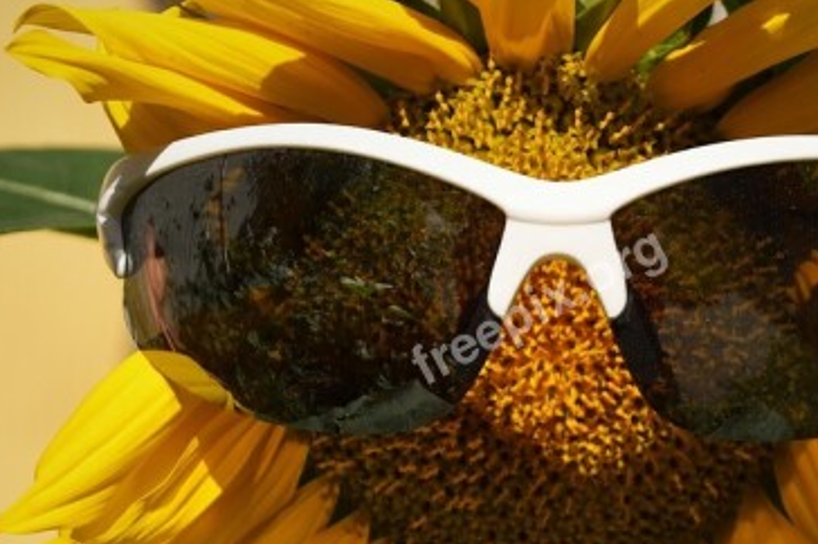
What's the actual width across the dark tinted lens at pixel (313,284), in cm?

About 5.8 centimetres.

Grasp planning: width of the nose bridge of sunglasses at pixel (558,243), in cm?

About 2.0 centimetres.

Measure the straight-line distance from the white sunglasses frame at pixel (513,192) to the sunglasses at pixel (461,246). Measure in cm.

About 1.3 centimetres.

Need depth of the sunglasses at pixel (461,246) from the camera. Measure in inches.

About 17.3 inches.

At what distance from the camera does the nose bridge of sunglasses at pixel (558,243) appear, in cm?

About 43.4 centimetres.

